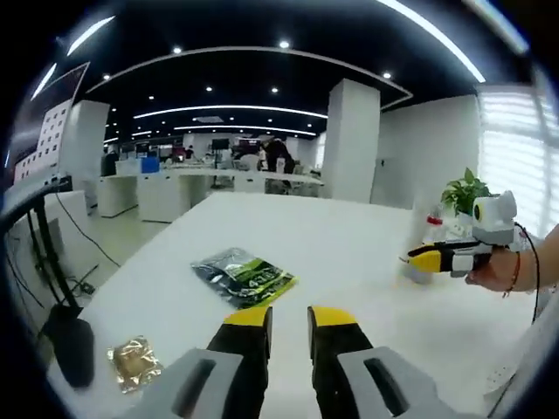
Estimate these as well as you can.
nearer of point (388, 286) and the white table at (349, 262): Point (388, 286)
point (281, 350)/the flat glossy packet at (243, 275) farther from lens: The flat glossy packet at (243, 275)
more distant of point (274, 283) / point (432, 176): Point (432, 176)
the skincare bottles at (430, 234) depth estimate: 301 millimetres
farthest of point (297, 109) and point (354, 191): Point (297, 109)
Distance (the skincare bottles at (430, 234), the flat glossy packet at (243, 275)): 376 millimetres
camera range to point (357, 194): 2689 millimetres
Euclidean the white table at (349, 262)–point (297, 109): 4483 millimetres
